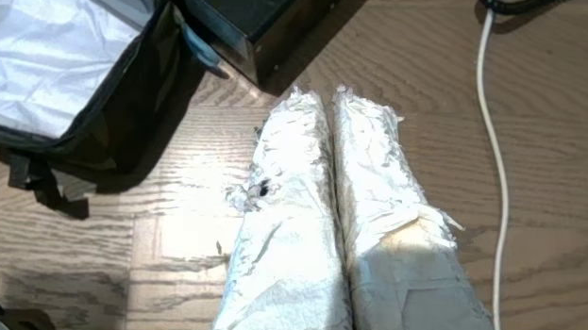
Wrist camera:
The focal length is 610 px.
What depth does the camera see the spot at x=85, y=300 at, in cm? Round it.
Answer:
Approx. 68 cm
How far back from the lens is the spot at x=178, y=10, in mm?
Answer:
Approx. 636 mm
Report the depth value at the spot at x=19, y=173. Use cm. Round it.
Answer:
Approx. 58 cm
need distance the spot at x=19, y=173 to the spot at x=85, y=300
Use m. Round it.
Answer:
Approx. 0.18 m
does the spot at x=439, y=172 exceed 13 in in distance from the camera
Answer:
Yes
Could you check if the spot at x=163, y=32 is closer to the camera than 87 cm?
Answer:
Yes
